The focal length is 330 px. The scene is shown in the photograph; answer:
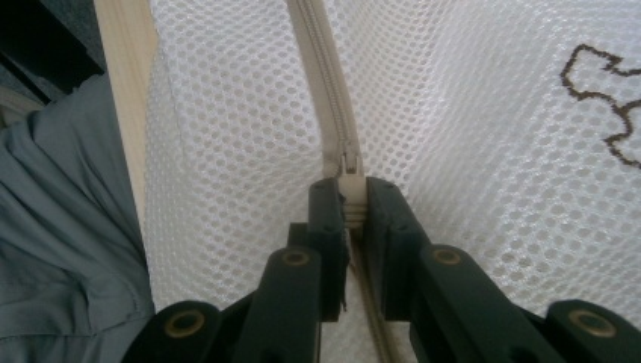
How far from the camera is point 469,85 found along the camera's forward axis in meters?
0.13

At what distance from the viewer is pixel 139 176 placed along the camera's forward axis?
15.5cm

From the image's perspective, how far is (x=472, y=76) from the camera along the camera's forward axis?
13.0cm

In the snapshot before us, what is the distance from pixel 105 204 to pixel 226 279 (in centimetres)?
17.8

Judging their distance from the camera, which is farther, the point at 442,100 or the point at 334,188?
the point at 442,100

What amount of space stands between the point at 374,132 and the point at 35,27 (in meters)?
0.35

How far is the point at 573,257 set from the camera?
10.2cm

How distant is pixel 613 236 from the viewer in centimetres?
9.8

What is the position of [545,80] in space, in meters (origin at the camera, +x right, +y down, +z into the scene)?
(0.078, -0.035, 0.113)

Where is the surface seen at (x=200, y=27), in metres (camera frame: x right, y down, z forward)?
(-0.038, -0.049, 0.105)

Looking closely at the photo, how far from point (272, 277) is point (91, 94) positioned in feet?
0.82

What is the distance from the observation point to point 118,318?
0.19 meters

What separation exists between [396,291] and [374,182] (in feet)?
0.10

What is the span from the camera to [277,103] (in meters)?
0.10

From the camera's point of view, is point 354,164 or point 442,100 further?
point 442,100

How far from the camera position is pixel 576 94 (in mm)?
107

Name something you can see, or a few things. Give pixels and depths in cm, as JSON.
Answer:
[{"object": "zipper", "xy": [322, 83], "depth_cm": 10.2}]

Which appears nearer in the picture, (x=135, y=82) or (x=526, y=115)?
(x=526, y=115)
